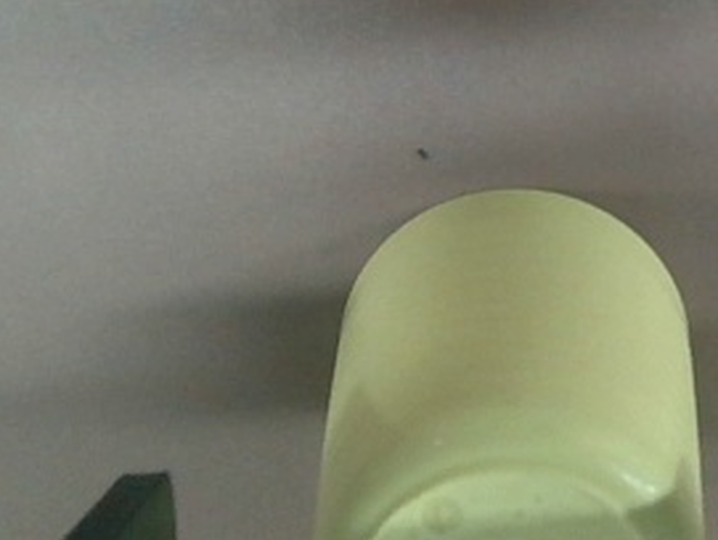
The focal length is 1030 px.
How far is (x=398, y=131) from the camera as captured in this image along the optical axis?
21.3 centimetres

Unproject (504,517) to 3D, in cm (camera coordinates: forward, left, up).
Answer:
(14.1, -2.0, -3.3)

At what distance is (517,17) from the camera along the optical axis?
20.1cm

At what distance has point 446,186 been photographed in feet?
0.71

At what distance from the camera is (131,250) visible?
9.07 inches

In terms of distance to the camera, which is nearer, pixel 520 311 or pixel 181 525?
pixel 520 311

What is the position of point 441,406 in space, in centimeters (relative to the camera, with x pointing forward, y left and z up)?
(14.8, -1.2, -1.9)

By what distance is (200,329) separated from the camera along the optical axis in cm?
23.4

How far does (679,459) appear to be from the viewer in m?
0.14

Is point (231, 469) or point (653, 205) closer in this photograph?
point (653, 205)

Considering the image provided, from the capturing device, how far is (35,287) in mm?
237

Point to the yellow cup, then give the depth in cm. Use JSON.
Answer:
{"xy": [510, 472], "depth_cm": 13.9}

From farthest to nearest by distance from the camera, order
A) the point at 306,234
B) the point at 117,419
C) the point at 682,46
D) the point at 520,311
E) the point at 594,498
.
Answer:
the point at 117,419
the point at 306,234
the point at 682,46
the point at 520,311
the point at 594,498

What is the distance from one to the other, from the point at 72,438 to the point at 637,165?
0.452 ft

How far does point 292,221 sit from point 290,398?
4.1 cm

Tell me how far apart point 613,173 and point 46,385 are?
5.18 inches

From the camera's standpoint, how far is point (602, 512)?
13.9cm

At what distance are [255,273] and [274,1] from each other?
58 mm
